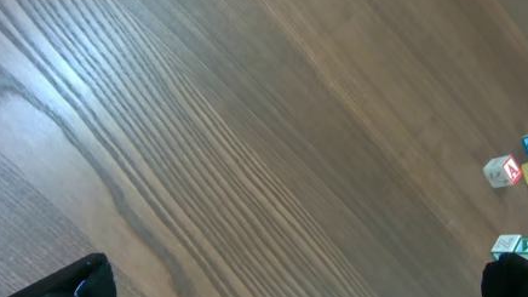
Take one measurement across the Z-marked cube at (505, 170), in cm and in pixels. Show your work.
True size ≈ 4.3 cm
Opposite edges: (485, 175), (519, 168)
Apparent size = sqrt((519 - 485)^2 + (175 - 168)^2) = 35 px
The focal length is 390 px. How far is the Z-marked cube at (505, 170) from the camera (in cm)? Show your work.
Depth = focal length * true size / apparent size = 390 * 4.3 / 35 = 47.9 cm
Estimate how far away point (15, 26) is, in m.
0.31
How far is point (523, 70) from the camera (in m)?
0.62
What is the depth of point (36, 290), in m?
0.07
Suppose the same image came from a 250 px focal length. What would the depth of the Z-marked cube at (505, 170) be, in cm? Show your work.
Depth = focal length * true size / apparent size = 250 * 4.3 / 35 = 30.7 cm
